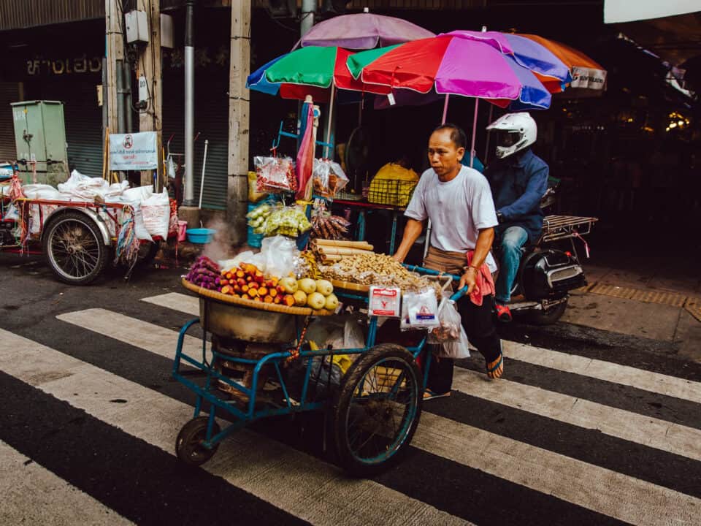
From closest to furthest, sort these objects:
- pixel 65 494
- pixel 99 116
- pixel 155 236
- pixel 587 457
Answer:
pixel 65 494 < pixel 587 457 < pixel 155 236 < pixel 99 116

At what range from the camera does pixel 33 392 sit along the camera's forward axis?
3977 mm

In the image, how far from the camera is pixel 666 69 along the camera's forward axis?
12.6 meters

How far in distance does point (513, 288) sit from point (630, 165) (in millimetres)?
11641

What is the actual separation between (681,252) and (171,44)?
1051 centimetres

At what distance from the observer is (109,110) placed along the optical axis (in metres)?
10.5

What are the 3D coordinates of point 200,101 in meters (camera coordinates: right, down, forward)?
(-3.36, -3.60, 12.58)

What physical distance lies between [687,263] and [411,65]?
6731mm

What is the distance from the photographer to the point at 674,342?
5961 millimetres

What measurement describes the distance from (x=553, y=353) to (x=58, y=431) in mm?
4329

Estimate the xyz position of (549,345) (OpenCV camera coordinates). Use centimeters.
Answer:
(204, 85, 577)

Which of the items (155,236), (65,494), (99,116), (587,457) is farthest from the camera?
(99,116)

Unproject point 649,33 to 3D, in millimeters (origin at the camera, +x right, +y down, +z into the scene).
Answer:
(4244, -3249, 7984)

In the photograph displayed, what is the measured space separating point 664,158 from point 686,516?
1555 cm

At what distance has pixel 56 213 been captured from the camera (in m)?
7.01

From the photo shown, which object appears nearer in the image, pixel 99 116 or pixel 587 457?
pixel 587 457

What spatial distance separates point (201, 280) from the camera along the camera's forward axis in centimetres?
306

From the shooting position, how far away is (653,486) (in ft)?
10.6

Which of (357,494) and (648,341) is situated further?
(648,341)

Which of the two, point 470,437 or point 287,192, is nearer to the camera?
point 470,437

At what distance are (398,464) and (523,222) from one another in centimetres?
348

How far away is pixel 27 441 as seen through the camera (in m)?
3.34

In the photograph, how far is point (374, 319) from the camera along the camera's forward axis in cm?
330
